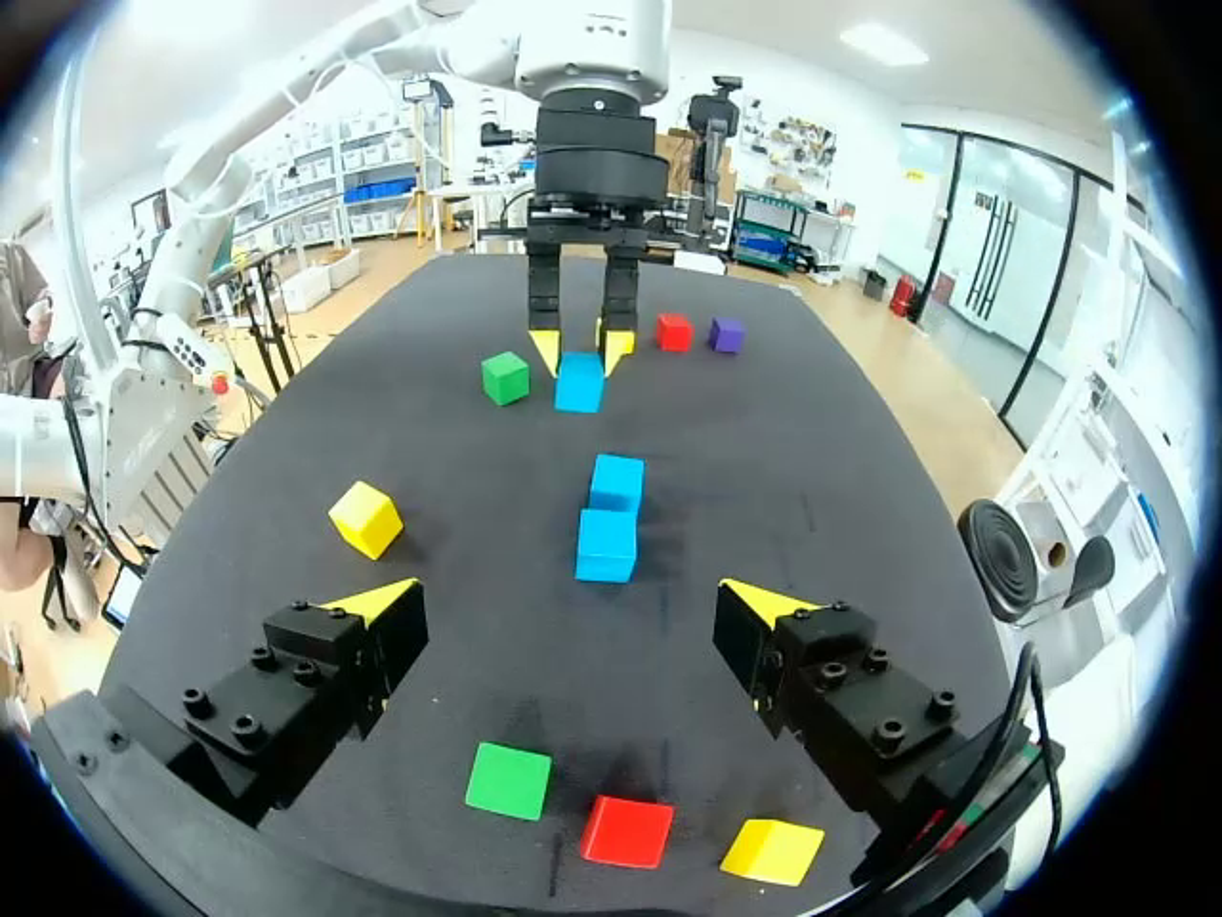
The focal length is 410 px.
Flicking between left and right images of a stereo camera here, which would appear to jump less: the small blue cube at column 604, row 533 or the small green cube at column 506, row 373? -> the small green cube
To place a cup beside the purple cube at column 728, row 335 on the side away from the small green cube at column 506, row 373, should it go right or left of the purple cube at column 728, row 335 in the image? -> right
A person stands across from the camera looking straight at it. To that person, is the small green cube at column 506, row 373 on the left or right side of the purple cube at column 728, row 335? -> right
If a ripple spread out evenly in all directions from the camera, which object would it pass first, the small green cube at column 506, row 373 or the small blue cube at column 604, row 533? -> the small blue cube
